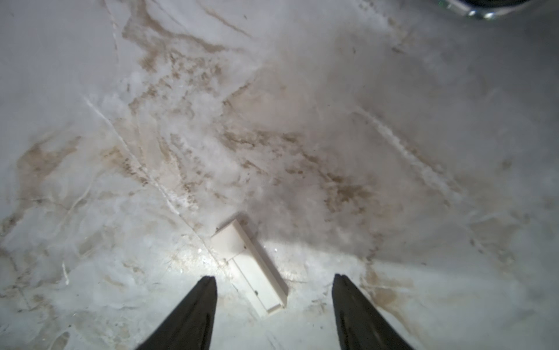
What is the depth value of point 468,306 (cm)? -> 10.7
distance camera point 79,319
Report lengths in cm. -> 14.7
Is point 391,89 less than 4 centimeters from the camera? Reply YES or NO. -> NO.
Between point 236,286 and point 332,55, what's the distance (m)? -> 0.136
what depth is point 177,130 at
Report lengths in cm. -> 11.5
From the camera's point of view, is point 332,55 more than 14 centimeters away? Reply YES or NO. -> NO.
